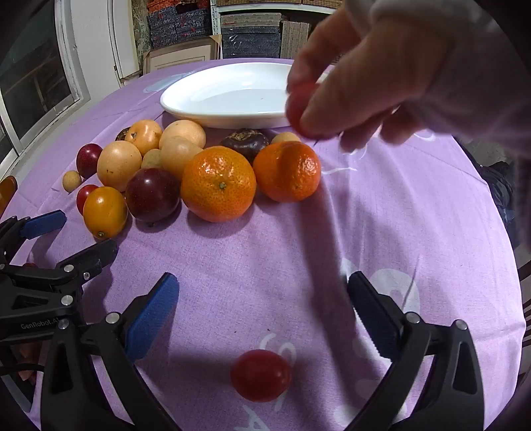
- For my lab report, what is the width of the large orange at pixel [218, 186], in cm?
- 4.5 cm.
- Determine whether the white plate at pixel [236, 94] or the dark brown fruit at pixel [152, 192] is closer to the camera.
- The dark brown fruit.
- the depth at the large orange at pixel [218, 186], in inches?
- 4.3 in.
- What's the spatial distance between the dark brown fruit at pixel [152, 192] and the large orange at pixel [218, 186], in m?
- 0.049 m.
